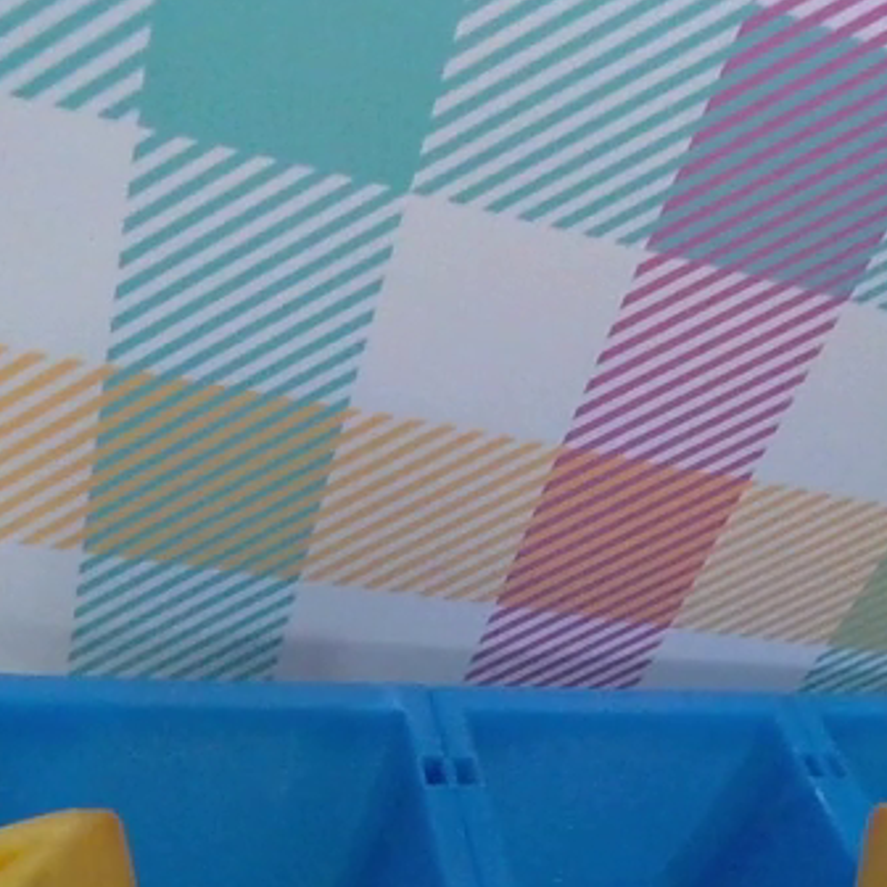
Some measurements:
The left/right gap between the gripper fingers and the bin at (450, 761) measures 11mm left.
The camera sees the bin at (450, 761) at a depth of 340mm.
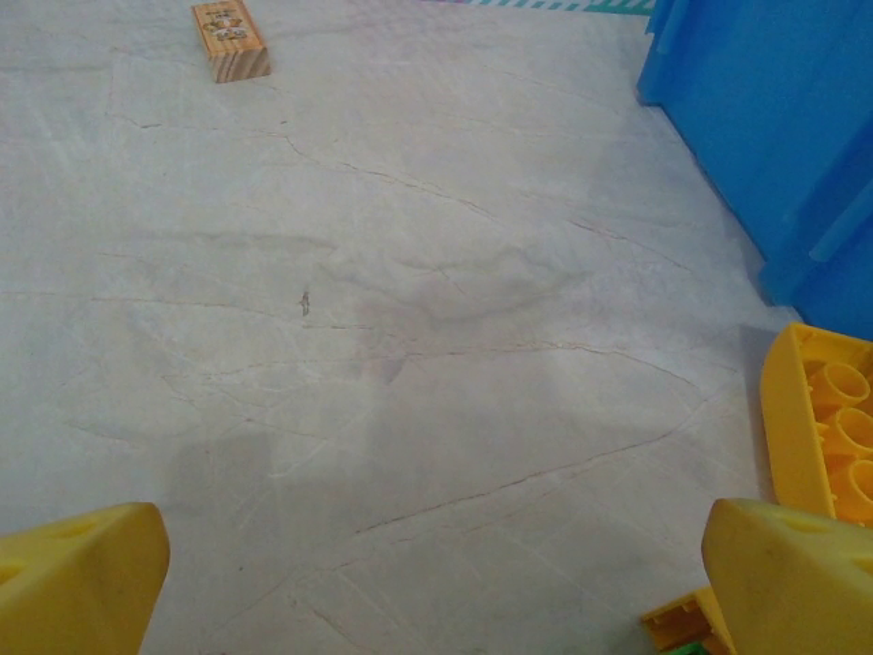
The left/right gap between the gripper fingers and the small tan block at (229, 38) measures 102mm left.
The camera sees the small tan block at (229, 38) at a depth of 273mm.
